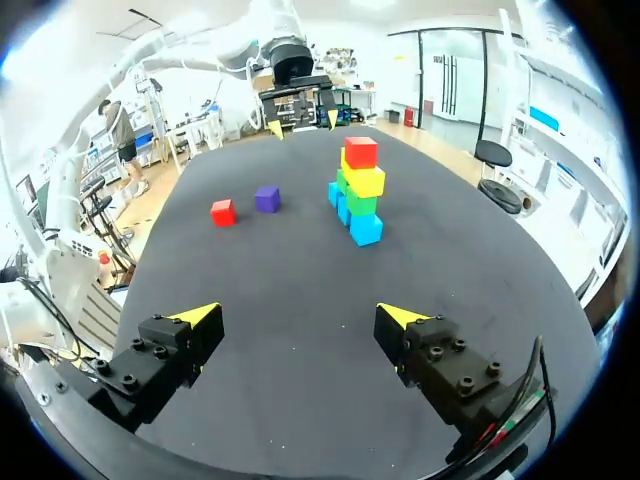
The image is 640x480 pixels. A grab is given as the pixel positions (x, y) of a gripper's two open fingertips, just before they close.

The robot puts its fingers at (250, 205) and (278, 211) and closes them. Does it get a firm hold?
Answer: Yes

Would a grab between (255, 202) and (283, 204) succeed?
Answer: Yes

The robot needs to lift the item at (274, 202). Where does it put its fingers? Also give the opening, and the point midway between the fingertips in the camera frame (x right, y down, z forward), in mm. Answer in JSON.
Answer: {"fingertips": [[250, 204], [288, 200]], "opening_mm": 63, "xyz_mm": [-60, -49, 336]}

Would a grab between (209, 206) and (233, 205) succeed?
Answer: No

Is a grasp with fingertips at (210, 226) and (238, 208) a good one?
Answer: Yes

